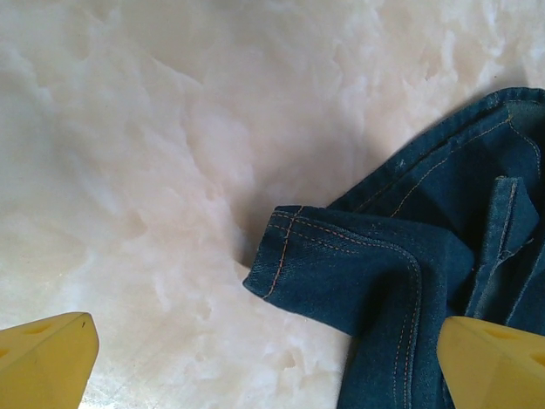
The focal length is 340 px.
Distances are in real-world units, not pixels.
The spot at pixel (492,123) lies at a distance from the spot at pixel (65,167) of about 28.0 cm.
The spot at pixel (492,123) has a depth from the camera of 25.8 cm.
The range from the camera to the spot at pixel (129,297) is 14.8 cm.
